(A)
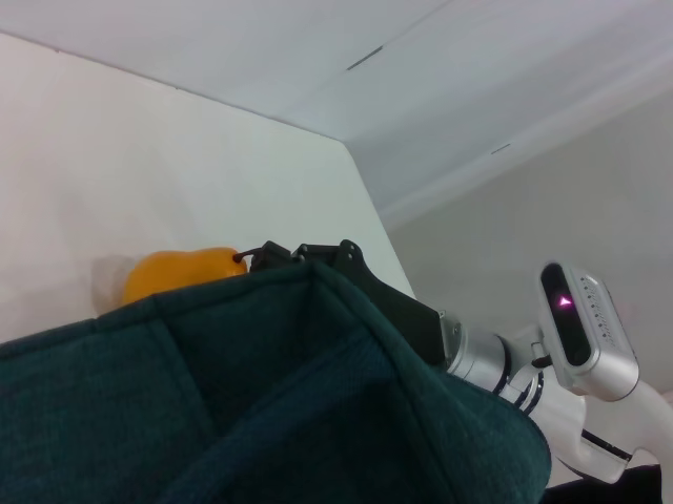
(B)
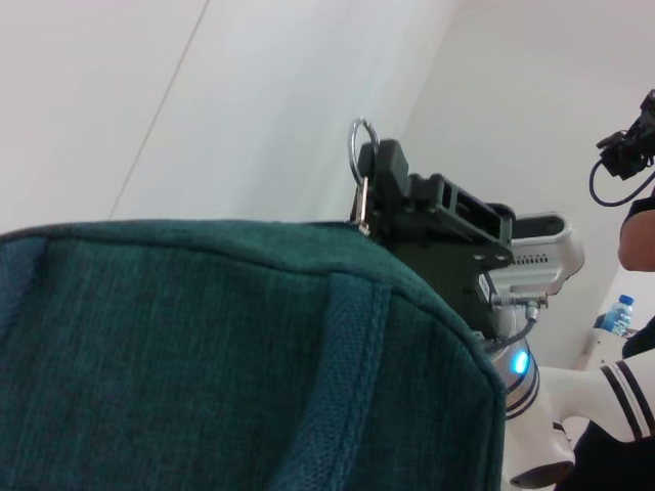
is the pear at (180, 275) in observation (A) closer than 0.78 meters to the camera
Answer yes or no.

Yes.

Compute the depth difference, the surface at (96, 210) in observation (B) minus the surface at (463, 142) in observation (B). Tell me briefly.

Just about -0.980 meters.

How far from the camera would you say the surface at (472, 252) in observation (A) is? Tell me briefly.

The depth is 1.599 meters.

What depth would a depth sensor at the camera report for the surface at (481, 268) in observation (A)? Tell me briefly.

1.600 meters or so.

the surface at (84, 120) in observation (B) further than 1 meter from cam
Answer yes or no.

No.

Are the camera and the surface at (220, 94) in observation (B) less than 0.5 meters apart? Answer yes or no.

No.

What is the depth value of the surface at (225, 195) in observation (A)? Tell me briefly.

I'd estimate 0.574 meters.

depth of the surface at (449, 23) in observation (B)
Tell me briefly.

1.635 meters or so.

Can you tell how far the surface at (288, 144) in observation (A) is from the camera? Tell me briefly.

Depth: 0.739 meters.

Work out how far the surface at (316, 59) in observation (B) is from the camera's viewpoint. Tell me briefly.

It's about 0.966 meters away.

